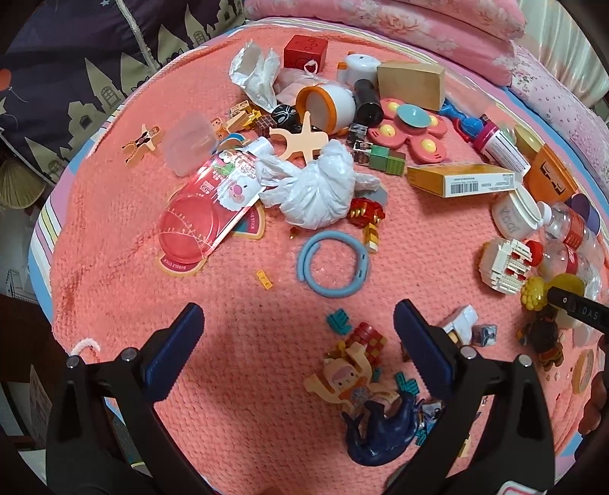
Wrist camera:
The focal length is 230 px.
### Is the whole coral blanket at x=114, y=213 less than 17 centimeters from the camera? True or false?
false

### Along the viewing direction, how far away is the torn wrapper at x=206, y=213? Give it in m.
Estimated at 0.208 meters.

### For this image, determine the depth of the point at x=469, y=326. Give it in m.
The depth is 0.161 meters.

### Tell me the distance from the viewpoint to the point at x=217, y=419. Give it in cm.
Maybe 14.3 centimeters.

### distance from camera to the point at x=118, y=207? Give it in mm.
Maybe 221 millimeters.

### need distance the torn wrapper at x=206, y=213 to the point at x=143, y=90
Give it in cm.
I get 34.9 centimeters.

